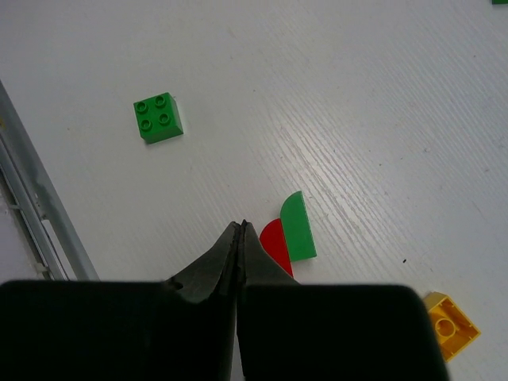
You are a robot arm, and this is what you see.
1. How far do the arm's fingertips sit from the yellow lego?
about 17.2 cm
